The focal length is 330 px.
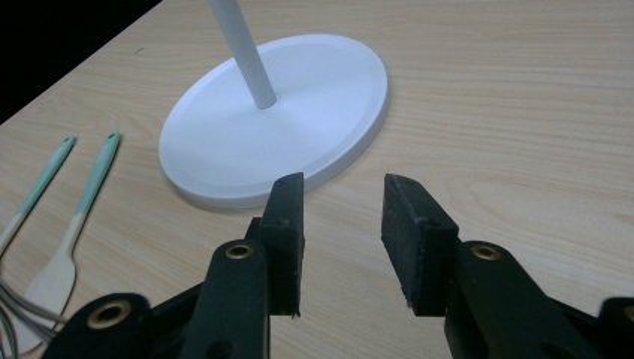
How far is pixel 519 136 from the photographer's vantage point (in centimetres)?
20.8

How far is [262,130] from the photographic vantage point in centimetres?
26.5

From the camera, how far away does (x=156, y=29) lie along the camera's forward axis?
1.673ft

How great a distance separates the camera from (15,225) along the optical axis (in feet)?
0.951

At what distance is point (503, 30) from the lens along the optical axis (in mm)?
278

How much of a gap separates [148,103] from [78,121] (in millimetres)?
99

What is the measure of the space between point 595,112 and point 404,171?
0.124 m

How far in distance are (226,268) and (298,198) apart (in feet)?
0.103

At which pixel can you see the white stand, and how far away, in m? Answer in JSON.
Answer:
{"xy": [299, 105], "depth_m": 0.272}

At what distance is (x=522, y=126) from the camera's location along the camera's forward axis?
21.2cm

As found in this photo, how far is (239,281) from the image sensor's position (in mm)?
61

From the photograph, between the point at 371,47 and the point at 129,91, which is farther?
the point at 129,91

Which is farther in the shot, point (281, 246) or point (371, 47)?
point (371, 47)

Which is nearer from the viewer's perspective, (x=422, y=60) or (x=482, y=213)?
(x=482, y=213)

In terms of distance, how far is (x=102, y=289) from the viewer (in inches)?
8.81

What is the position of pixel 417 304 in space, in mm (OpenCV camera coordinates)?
(24, 30, 77)

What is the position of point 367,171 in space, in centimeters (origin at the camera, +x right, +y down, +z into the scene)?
(3.5, -0.5, 22.4)

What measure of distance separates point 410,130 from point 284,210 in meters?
0.177
